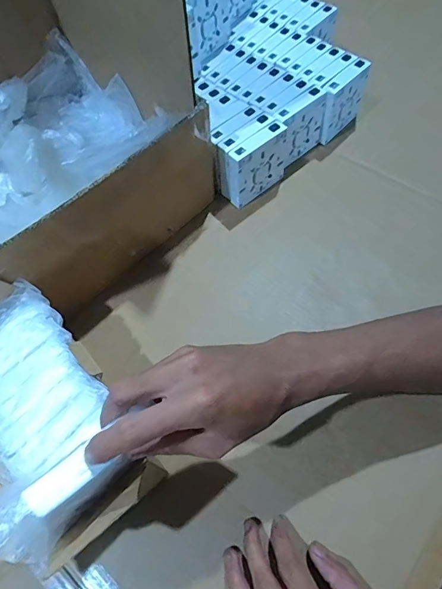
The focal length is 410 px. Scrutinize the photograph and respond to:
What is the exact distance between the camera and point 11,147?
0.522 metres

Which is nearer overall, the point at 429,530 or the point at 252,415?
the point at 252,415

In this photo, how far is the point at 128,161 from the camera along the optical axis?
406 mm

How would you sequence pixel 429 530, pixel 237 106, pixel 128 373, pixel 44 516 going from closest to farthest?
pixel 44 516, pixel 429 530, pixel 128 373, pixel 237 106

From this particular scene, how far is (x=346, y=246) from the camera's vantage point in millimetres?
537

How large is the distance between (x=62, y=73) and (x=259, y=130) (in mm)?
326

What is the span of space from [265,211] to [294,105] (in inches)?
5.53

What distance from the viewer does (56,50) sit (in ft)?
1.906

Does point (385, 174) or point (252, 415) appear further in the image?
point (385, 174)

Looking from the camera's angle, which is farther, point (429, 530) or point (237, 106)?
point (237, 106)

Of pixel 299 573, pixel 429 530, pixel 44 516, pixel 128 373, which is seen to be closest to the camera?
pixel 44 516

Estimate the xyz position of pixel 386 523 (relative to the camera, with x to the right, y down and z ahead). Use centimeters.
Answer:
(15.3, 21.2, 37.6)

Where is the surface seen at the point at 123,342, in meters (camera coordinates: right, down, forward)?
(-0.115, 0.056, 0.480)

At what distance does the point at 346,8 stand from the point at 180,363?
117.4cm

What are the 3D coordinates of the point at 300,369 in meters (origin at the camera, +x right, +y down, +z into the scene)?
(0.059, 0.055, 0.300)

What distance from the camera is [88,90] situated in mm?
617

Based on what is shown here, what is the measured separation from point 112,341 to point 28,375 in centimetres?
12.8

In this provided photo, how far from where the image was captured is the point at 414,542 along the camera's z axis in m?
0.366

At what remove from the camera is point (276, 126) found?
51.2cm

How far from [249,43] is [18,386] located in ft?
1.811

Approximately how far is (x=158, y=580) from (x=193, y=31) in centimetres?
61.3

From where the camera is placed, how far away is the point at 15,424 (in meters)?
0.341

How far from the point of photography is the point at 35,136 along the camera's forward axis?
1.779ft
